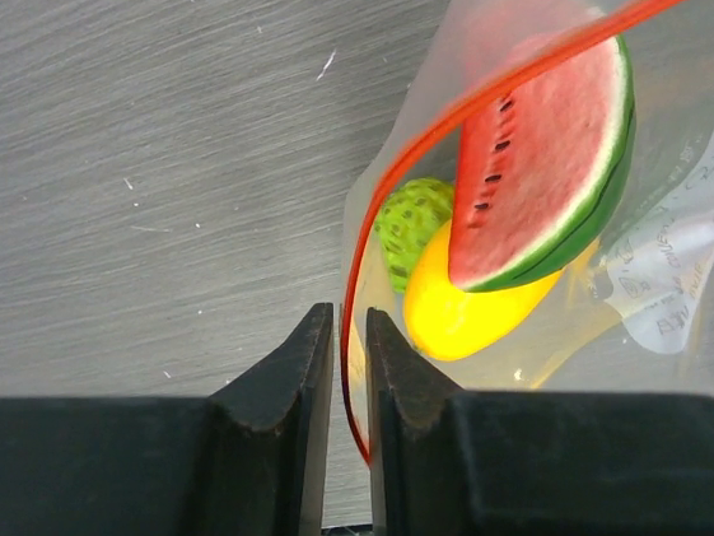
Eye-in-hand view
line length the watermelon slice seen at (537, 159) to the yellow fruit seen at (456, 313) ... 8.3 cm
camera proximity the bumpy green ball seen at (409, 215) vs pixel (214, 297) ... The bumpy green ball seen at (409, 215)
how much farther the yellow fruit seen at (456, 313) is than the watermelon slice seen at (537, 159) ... 4.5 cm
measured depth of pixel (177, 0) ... 35.9 cm
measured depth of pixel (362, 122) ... 35.8 cm
